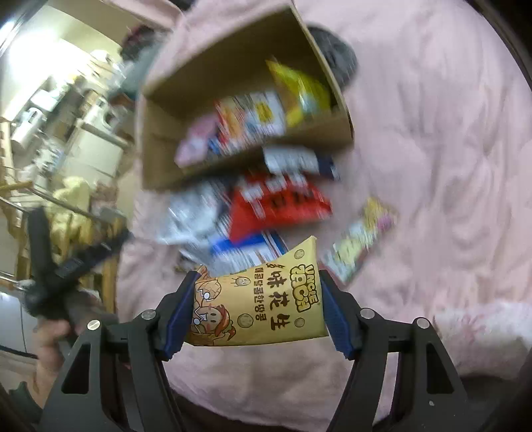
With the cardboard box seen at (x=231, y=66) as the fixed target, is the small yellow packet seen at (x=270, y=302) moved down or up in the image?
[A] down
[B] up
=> [B]
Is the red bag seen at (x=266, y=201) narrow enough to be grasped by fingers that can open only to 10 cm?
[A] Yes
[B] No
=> [A]
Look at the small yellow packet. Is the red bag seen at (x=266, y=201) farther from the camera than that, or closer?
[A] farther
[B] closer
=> [A]
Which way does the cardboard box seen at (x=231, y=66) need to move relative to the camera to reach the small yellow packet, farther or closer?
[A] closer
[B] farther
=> [A]
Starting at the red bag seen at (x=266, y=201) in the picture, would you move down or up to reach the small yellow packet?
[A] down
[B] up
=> [A]
